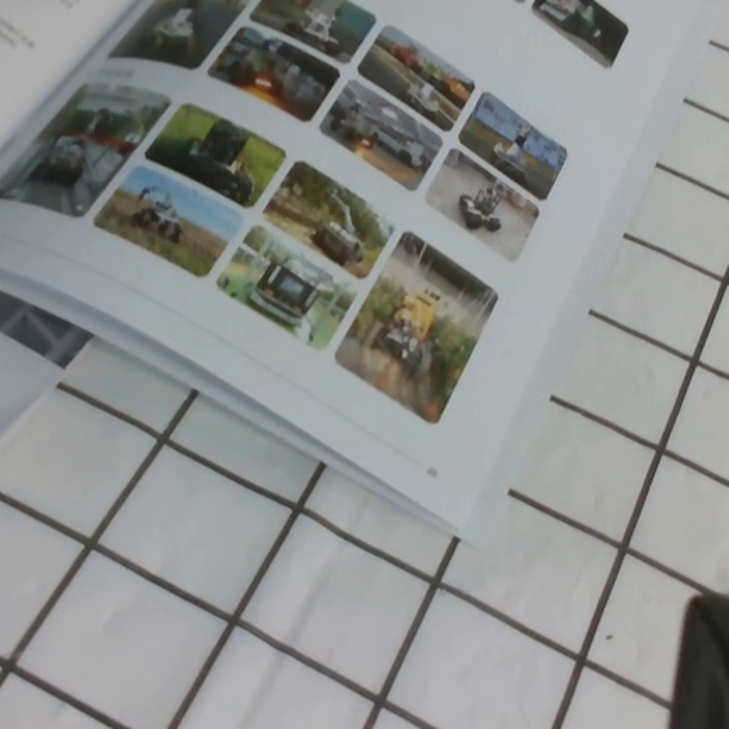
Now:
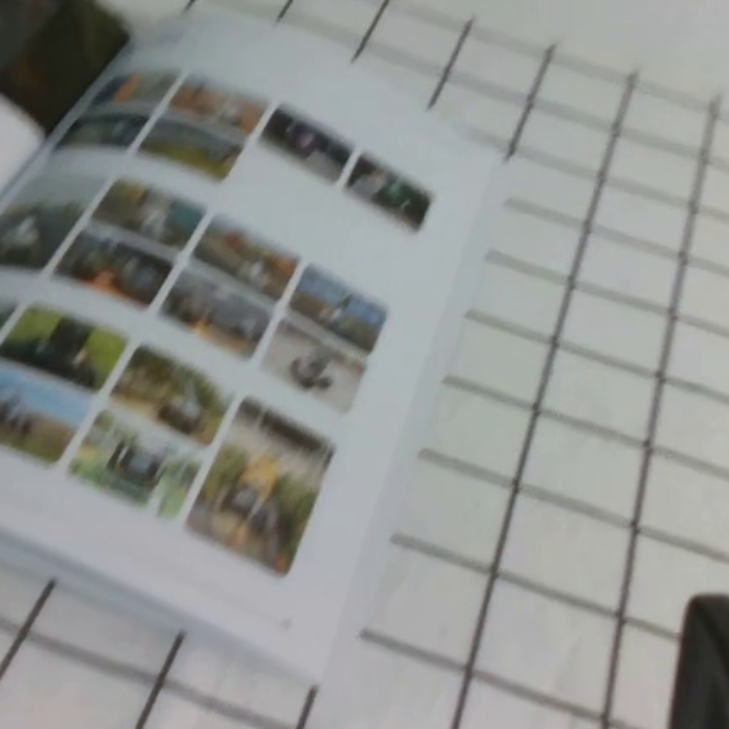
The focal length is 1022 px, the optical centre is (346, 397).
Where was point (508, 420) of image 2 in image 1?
[692, 289]
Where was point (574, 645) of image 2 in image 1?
out of view
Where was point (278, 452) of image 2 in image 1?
[437, 293]
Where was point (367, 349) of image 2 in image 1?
[542, 193]
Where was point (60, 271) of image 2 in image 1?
[216, 71]
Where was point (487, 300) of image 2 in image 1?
[680, 153]
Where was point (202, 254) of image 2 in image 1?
[369, 68]
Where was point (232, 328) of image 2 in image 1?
[397, 154]
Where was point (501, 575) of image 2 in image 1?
[668, 454]
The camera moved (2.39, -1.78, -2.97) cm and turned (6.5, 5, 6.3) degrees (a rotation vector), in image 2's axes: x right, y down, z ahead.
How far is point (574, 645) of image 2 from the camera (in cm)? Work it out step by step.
Match in image 1: out of view, so can't triangulate
Estimated depth ≈ 36.6 cm
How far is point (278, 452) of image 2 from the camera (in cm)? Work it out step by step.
Match in image 1: (437, 293)
Lens distortion: small
With the camera's turn undone = (437, 293) rotated by (-6.5, -5, -6.3) degrees = (342, 405)
Shift in x = 342 − 278 = 64 px
Pixels from centre = 342 − 346 = -4 px
Depth = (focal length × move right − pixels from centre × move ahead) ÷ shift = (1022 × 2.39 − (-4) × (-2.97)) ÷ 64 = (2442.58 − 11.88) ÷ 64 = 2430.7 ÷ 64 = 38.0 cm
